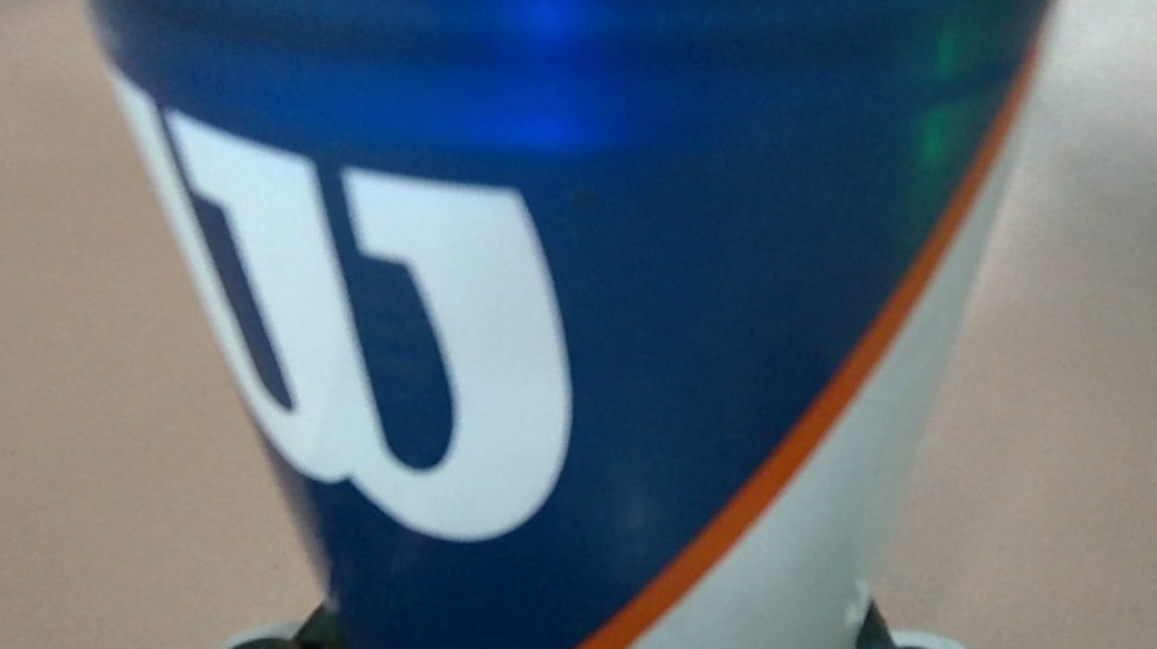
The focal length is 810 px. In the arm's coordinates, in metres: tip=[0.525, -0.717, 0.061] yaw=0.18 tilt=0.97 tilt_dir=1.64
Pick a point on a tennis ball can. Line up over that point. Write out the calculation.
Tennis ball can: at (594, 310)
Where the gripper would land: (611, 602)
Offset right in the image ≈ -0.012 m
Offset up in the image ≈ -0.028 m (measured parallel to the ground, though from here the point appears above the landing spot)
Image right, in the arm's axes = (cos(yaw), sin(yaw)) = (cos(0.18), sin(0.18)) = (0.984, 0.179)
Image up, in the arm's axes = (-sin(yaw), cos(yaw)) = (-0.179, 0.984)
Move = offset right × image right + offset up × image up = -0.012 × (0.984, 0.179) + (-0.028) × (-0.179, 0.984) = (-0.007, -0.030) m
Goal = tip + move = (0.525, -0.717) + (-0.007, -0.030) = (0.518, -0.747) m
Distance to move = √((-0.007)² + (-0.030)²) = 0.031 m
Lined up to begin with (within 0.02 m)? 0.031 ≥ 0.02, so no
